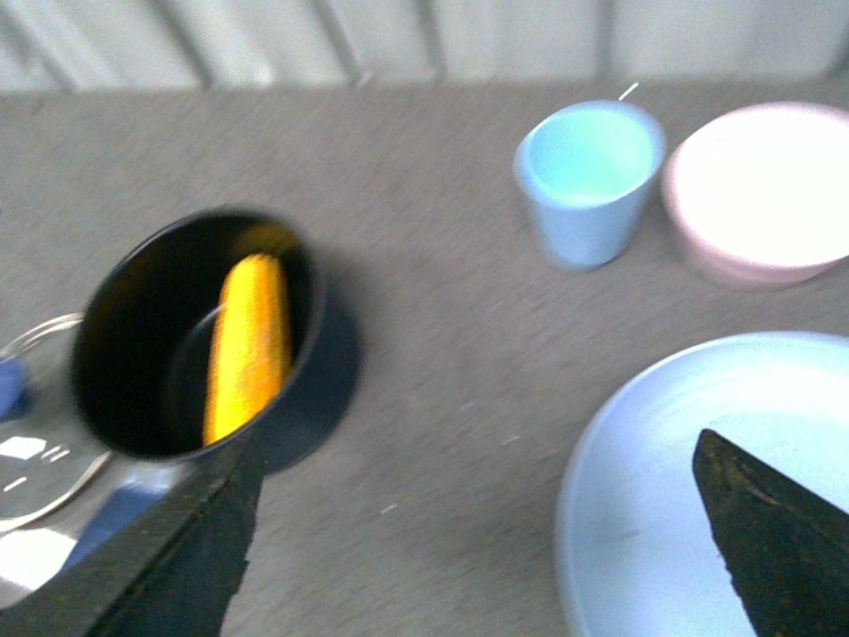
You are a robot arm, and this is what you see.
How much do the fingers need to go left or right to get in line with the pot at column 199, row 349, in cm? 18.3 cm left or so.
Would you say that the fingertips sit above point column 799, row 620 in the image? Yes.
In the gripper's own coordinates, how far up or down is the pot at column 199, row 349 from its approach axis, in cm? The gripper should go 15.0 cm down.
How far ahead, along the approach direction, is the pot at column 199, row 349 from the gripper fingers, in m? Roughly 0.265 m.
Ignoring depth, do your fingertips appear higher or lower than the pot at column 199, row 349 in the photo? In the photo, the fingertips appear lower than the pot at column 199, row 349.
